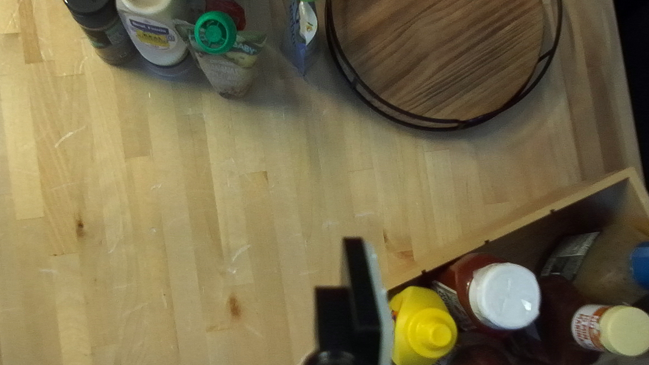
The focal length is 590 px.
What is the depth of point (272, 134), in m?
0.609
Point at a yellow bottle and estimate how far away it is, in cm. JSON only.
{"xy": [424, 330], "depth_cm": 44.6}
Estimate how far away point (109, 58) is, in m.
0.583
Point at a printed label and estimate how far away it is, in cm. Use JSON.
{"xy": [587, 316], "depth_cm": 44.5}
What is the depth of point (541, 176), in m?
0.631
